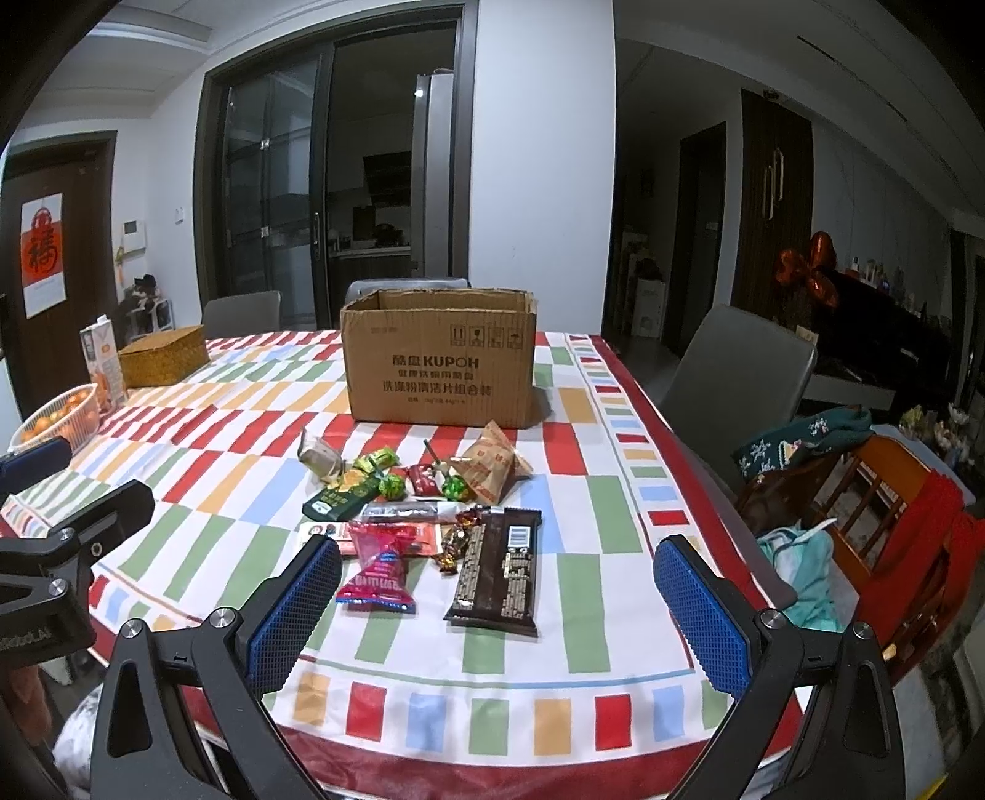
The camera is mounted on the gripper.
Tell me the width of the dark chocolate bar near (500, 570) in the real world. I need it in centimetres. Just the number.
5.6
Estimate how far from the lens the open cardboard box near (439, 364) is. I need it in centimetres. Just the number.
42.9
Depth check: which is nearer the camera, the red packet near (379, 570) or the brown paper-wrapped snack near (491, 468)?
red packet
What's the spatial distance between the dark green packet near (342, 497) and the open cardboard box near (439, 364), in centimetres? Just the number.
18.6
